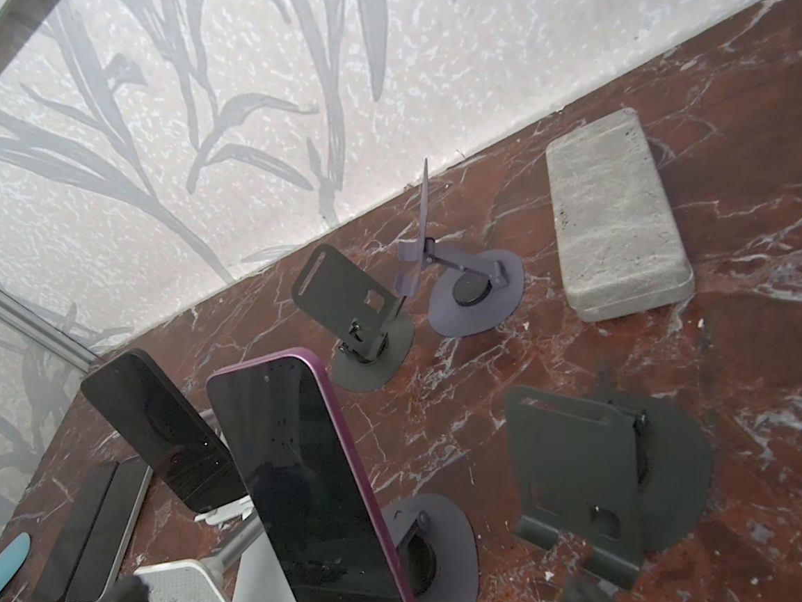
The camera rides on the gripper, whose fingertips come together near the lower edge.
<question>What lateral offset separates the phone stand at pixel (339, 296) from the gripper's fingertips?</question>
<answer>left: 1.1 cm</answer>
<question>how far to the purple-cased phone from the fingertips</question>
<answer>roughly 11.4 cm</answer>
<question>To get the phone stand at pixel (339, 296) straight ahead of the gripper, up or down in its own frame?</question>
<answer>down</answer>
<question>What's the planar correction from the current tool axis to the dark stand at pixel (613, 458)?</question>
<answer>right: 11.0 cm, down: 4.5 cm</answer>
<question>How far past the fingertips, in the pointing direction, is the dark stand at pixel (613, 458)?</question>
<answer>roughly 9.3 cm</answer>
